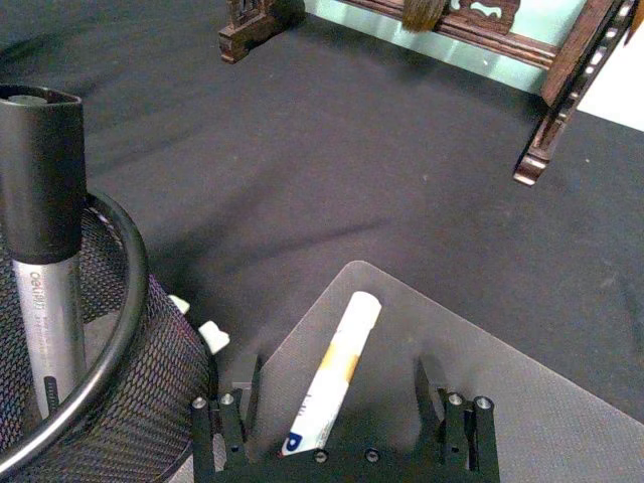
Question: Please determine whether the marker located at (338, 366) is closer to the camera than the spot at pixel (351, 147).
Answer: yes

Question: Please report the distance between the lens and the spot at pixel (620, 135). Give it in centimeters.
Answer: roughly 27.8 cm

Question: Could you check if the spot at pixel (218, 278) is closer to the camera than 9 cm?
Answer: no

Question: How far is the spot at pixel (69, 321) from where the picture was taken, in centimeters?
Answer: roughly 12.6 cm

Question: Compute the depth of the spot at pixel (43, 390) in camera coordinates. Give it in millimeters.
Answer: roughly 136 mm

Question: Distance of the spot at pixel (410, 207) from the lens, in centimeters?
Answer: roughly 24.0 cm

